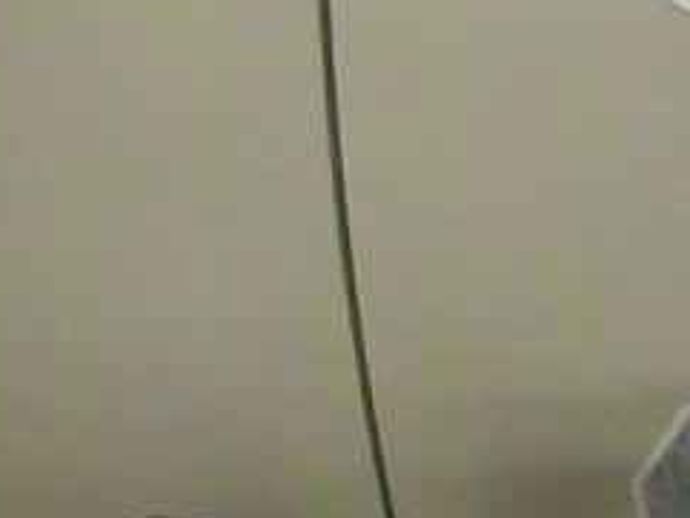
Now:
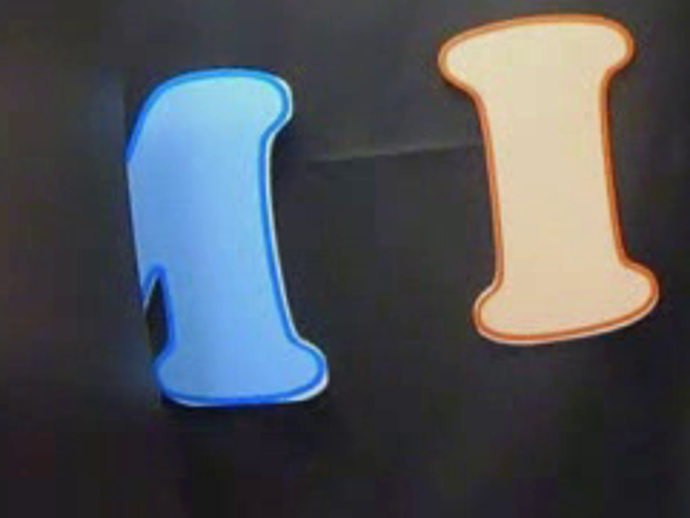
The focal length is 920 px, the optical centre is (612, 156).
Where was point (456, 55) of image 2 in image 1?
out of view
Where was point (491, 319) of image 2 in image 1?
out of view
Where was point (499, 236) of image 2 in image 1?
out of view
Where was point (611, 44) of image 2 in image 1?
out of view
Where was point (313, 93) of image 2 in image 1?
out of view
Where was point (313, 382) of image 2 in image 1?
out of view
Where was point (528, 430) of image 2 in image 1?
out of view
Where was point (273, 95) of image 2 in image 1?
out of view
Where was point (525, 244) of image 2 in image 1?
out of view
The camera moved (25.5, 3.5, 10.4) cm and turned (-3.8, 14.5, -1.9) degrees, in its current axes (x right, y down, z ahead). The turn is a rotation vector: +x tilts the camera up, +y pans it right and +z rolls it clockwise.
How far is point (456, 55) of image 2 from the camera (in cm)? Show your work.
In image 1: out of view, so can't triangulate
Depth by eye ~ 71.1 cm
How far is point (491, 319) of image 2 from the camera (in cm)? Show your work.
In image 1: out of view, so can't triangulate
Depth by eye ~ 72.2 cm
